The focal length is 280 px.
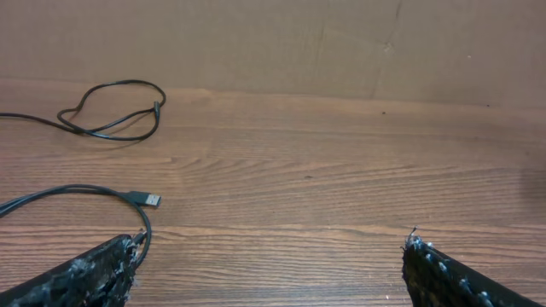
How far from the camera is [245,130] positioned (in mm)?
474

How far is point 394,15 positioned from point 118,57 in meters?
0.564

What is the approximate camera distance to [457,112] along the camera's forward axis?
63.0 centimetres

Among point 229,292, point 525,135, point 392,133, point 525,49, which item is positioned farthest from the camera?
point 525,49

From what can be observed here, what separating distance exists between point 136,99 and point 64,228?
0.308 m

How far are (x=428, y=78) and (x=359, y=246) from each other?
505 mm

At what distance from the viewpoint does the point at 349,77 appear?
2.020 feet

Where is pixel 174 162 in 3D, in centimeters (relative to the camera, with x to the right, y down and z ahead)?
(-13.9, 1.1, 38.6)

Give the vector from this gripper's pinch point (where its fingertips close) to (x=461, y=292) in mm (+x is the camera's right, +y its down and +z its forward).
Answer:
(47, 1, -28)

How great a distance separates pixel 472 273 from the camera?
69 millimetres

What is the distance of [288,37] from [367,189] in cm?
35.2

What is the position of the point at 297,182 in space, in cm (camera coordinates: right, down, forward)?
(3.2, 3.9, 37.7)

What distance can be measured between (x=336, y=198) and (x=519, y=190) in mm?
290

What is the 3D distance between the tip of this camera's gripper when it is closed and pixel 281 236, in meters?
0.213

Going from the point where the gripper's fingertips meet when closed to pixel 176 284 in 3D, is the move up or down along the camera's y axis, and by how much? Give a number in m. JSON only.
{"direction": "down", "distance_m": 0.083}

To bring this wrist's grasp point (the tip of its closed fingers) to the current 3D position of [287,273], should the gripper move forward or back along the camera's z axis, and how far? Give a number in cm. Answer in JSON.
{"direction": "forward", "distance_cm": 17.2}

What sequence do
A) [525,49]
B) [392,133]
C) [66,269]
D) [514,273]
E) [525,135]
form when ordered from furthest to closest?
[525,49] → [525,135] → [392,133] → [514,273] → [66,269]

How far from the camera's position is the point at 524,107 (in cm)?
69.3

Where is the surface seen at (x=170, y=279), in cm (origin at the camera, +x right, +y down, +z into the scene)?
(-9.4, 11.4, 25.0)

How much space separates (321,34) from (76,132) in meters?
0.473

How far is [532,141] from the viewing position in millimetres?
548

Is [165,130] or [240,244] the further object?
[165,130]

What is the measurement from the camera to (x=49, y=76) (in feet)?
1.849

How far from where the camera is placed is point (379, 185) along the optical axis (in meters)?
0.389

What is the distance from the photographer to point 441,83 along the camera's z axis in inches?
25.30

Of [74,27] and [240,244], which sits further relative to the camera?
[74,27]

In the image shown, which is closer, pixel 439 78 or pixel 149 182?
pixel 149 182
